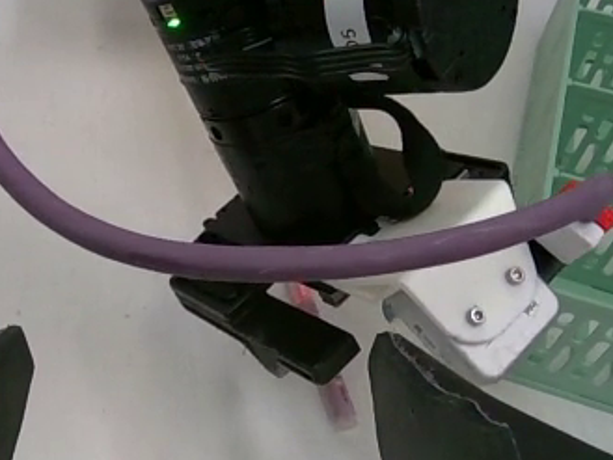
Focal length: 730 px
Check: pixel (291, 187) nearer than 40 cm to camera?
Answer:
Yes.
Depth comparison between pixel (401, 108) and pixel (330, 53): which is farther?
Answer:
Pixel (401, 108).
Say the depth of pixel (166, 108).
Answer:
54.3 cm.
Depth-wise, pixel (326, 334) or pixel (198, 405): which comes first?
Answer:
Pixel (326, 334).
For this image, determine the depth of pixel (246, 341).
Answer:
29.4 cm.
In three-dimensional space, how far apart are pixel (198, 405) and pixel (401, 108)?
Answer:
20.7 cm.
